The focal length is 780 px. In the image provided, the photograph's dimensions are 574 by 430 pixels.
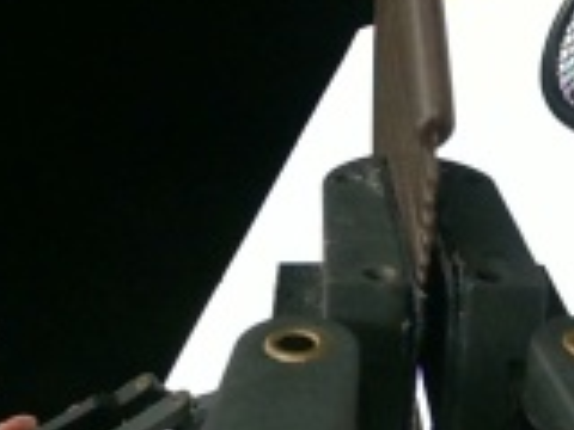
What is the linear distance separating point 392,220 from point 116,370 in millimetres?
1305

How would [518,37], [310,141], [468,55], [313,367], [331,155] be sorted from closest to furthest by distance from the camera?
[313,367], [518,37], [468,55], [331,155], [310,141]

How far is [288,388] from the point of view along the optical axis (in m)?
0.067

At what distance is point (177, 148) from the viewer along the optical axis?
1375 millimetres

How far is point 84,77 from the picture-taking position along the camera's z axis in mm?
1286

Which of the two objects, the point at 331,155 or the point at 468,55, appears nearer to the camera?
the point at 468,55

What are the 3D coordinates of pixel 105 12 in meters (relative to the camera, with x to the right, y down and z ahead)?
(-0.298, -0.337, 1.298)

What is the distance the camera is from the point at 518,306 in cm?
7.7

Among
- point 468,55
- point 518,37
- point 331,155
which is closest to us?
point 518,37

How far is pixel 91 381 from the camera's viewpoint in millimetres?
1322

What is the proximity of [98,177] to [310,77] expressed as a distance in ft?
1.509

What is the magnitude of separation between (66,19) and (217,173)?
364 millimetres

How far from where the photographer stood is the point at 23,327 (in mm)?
1270

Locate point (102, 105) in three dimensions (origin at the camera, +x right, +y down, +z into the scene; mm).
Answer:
(-303, -182, 1304)

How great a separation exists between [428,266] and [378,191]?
0.066 ft

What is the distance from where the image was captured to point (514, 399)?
0.079 metres

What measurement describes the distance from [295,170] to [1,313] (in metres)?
0.812

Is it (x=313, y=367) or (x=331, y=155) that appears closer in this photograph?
(x=313, y=367)

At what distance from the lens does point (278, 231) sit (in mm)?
573

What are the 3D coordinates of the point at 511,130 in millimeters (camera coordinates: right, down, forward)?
(117, -44, 397)

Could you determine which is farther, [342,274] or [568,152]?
[568,152]

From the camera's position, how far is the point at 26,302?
126.9 cm

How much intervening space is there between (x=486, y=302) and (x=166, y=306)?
1.326 metres
